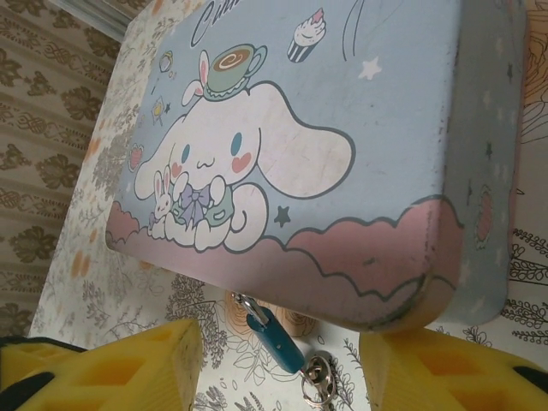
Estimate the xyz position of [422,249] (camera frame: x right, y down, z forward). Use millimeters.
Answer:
(27, 8, 61)

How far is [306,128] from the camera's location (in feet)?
0.294

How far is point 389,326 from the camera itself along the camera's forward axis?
64 mm

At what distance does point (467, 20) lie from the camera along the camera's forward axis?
0.072 meters

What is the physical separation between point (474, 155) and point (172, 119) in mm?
125

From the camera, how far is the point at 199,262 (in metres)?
0.109

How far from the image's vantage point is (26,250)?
603 millimetres

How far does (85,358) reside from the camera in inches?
2.75

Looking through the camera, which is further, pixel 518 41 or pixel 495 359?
pixel 518 41

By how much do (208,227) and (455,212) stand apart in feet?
0.240

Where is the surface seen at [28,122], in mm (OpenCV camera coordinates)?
(-449, -149, 598)

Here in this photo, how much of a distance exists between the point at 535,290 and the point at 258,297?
8.9 cm

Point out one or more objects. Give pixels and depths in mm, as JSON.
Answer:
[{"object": "worn pale-blue rectangular tin", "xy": [385, 128], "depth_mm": 73}]

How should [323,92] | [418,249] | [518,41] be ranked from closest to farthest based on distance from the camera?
[418,249]
[323,92]
[518,41]

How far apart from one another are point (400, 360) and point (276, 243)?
0.039 meters

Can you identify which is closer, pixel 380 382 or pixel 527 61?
pixel 380 382

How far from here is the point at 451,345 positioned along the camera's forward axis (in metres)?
0.072

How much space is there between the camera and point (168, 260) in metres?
0.123
